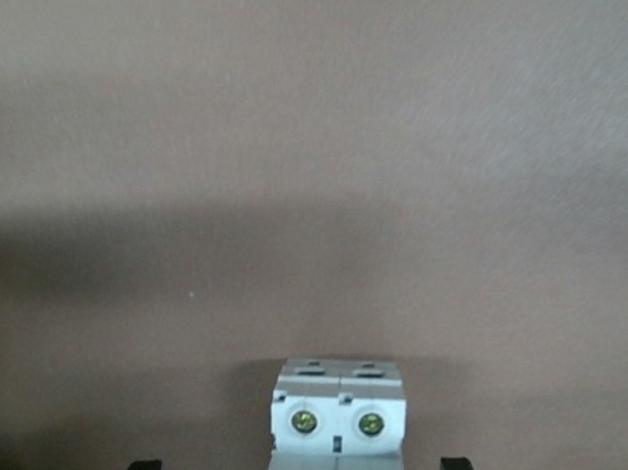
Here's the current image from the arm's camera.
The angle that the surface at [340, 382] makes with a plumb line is 2°.
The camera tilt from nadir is 7°.
